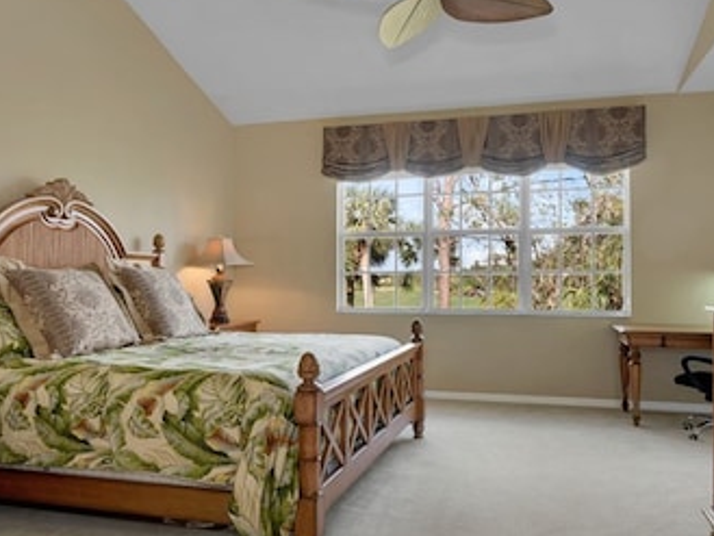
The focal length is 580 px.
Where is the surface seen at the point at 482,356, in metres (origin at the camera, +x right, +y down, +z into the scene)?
(1.14, 0.80, 5.10)

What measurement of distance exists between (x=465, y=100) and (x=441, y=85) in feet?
0.89

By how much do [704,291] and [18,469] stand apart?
4758mm

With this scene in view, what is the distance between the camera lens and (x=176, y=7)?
4603mm

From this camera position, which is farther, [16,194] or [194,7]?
[194,7]

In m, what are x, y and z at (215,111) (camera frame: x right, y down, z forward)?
(-1.30, -1.46, 5.67)

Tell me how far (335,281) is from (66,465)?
10.9 ft

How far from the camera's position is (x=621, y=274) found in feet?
15.9

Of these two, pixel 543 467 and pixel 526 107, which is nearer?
pixel 543 467

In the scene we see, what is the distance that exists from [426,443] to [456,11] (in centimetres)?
258

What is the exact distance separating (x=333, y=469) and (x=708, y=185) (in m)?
3.90

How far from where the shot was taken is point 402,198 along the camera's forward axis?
217 inches

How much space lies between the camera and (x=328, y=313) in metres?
5.60

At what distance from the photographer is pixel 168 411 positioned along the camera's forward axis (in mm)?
2360

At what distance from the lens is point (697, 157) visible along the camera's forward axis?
4572 millimetres

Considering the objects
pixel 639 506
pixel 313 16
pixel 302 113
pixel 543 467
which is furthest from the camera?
pixel 302 113

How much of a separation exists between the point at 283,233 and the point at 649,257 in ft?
10.9

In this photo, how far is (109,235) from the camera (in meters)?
4.27

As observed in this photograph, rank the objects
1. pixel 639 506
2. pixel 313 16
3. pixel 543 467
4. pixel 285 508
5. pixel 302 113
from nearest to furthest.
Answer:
pixel 285 508 → pixel 639 506 → pixel 543 467 → pixel 313 16 → pixel 302 113

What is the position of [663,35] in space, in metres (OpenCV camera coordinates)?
(2.24, -1.68, 4.17)

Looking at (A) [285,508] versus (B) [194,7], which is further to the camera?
(B) [194,7]

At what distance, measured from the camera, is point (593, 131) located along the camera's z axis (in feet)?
15.6

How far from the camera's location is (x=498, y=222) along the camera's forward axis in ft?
17.1
